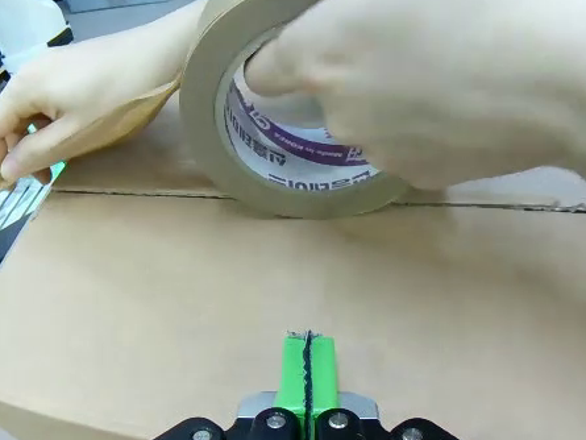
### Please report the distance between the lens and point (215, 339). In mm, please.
Approx. 177 mm.

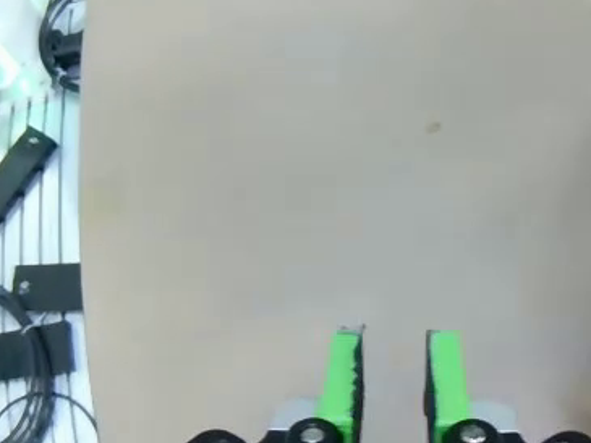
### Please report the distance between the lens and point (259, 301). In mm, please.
Approx. 500 mm.

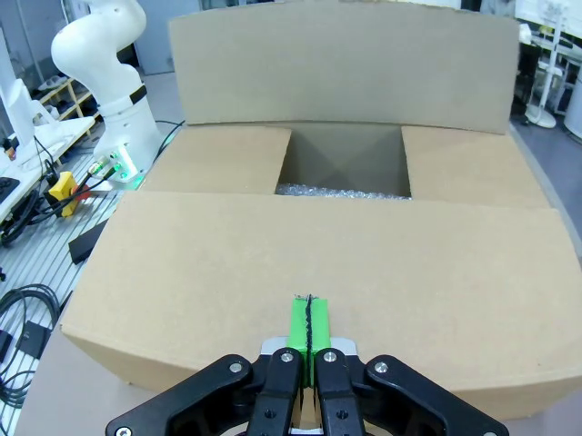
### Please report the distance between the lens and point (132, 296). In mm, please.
Approx. 179 mm.

